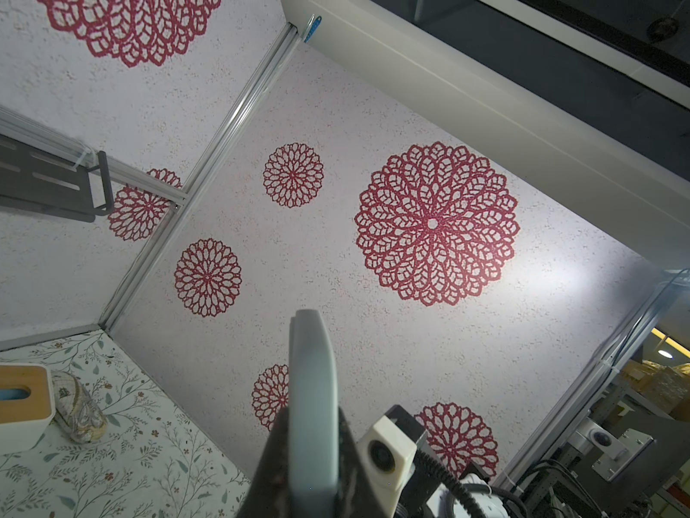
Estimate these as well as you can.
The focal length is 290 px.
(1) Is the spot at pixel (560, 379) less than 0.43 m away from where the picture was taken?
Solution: no
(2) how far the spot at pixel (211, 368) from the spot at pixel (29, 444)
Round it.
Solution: About 0.39 m apart.
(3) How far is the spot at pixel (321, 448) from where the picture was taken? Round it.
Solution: About 0.06 m.
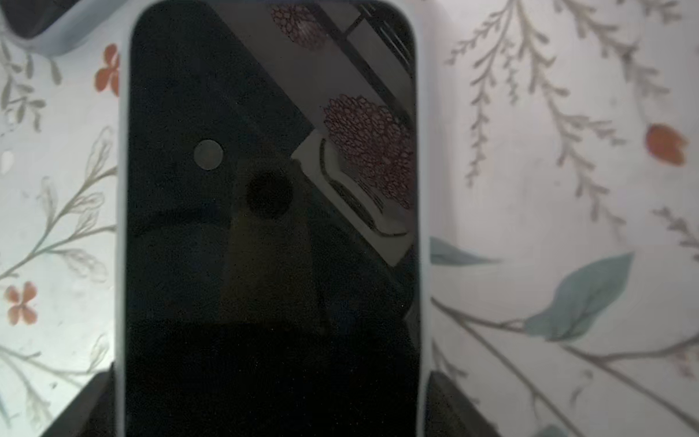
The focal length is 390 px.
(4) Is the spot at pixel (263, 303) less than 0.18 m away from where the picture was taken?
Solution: yes
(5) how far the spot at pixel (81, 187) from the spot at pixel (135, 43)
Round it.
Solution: About 0.06 m apart.
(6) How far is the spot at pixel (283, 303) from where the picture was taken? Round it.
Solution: About 0.09 m.
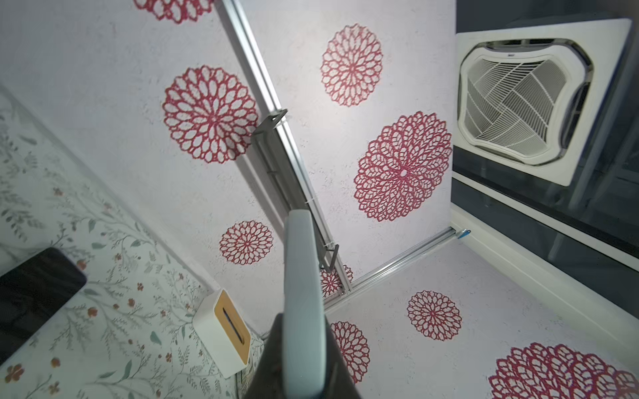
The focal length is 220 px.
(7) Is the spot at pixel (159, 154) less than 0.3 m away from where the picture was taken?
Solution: no
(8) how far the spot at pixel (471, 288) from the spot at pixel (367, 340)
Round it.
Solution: About 0.43 m apart.
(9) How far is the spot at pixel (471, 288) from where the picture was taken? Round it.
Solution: About 0.83 m.
